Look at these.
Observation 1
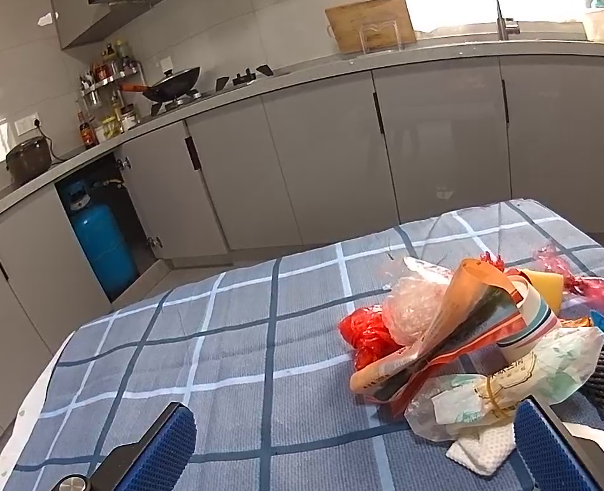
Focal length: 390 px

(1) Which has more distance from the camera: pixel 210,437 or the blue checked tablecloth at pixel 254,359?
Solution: The blue checked tablecloth at pixel 254,359.
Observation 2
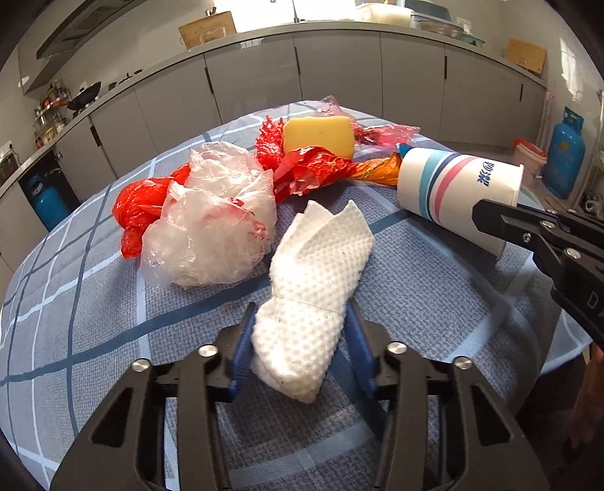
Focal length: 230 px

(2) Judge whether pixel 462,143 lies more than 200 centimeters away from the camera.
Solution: No.
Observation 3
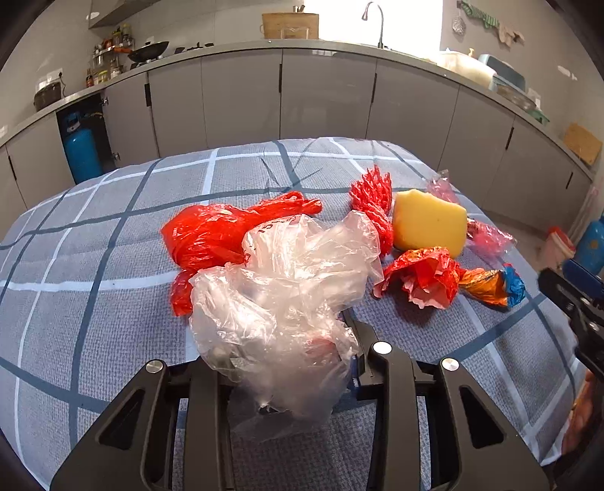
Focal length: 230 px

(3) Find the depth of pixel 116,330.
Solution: Roughly 12.3 centimeters.
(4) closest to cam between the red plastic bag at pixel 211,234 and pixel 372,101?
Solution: The red plastic bag at pixel 211,234.
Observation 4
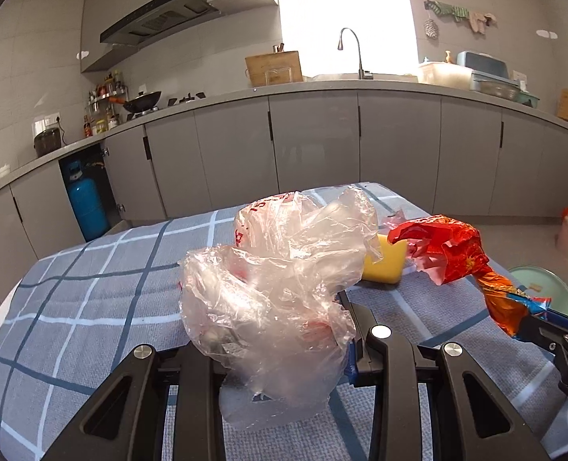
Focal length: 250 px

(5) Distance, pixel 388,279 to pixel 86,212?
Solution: Roughly 190.4 centimeters.
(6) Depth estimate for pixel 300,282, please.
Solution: Roughly 8.2 centimeters.
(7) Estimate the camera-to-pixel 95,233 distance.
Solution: Roughly 145.4 centimeters.
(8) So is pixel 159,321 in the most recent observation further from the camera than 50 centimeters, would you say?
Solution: No.
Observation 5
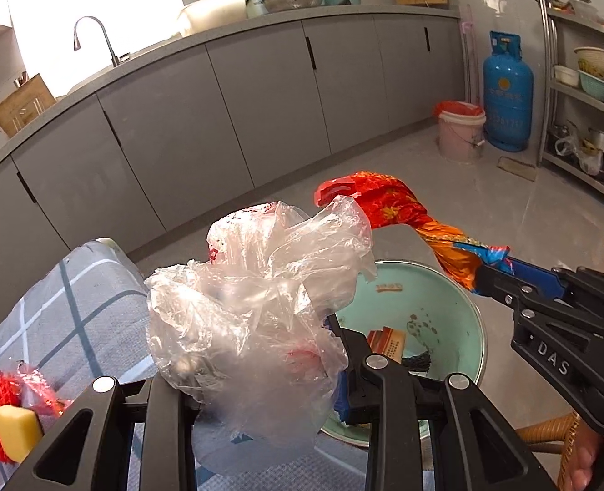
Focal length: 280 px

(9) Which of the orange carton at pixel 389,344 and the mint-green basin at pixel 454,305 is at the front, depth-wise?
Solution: The mint-green basin.
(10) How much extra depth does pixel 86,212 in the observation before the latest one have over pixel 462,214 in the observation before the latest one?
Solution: Roughly 21.0 centimeters.
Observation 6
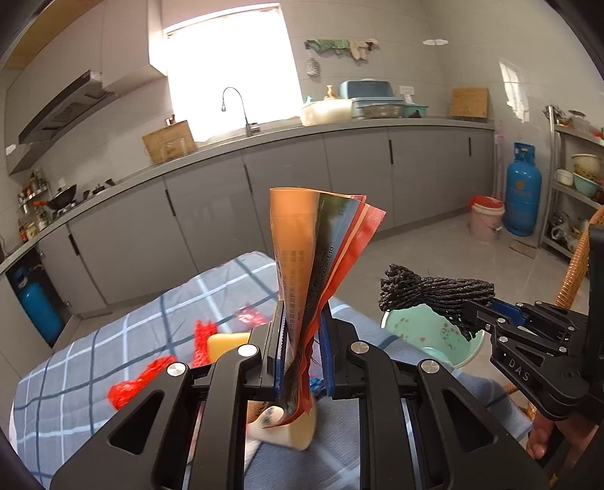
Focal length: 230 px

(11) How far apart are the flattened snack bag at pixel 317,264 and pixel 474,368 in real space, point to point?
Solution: Roughly 91.1 centimeters.
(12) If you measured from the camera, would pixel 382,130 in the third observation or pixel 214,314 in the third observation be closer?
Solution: Pixel 214,314 in the third observation.
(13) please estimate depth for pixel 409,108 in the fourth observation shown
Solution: Roughly 95.1 centimeters.
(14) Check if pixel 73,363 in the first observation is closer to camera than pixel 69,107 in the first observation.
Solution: Yes.
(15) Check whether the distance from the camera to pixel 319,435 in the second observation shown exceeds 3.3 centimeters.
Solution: Yes.
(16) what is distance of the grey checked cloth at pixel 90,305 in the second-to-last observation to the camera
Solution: Roughly 24.6 centimeters.
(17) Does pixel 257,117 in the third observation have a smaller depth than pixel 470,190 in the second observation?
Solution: No.
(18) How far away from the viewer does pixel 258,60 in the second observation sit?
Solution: Roughly 81.5 centimeters.
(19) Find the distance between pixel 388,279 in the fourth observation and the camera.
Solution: Roughly 24.2 centimeters.
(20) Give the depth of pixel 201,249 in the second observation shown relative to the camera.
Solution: Roughly 11.0 centimeters.
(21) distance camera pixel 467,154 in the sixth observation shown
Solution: Roughly 134.1 centimeters.
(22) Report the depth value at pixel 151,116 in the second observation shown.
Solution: Roughly 91.9 centimeters.
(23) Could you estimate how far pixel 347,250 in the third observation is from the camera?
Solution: Roughly 9.9 centimeters.
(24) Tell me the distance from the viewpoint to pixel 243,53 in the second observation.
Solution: Roughly 78.1 centimeters.
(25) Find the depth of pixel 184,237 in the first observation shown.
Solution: Roughly 191.9 centimeters.
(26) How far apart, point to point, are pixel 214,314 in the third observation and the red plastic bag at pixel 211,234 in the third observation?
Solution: Roughly 7.2 centimeters.
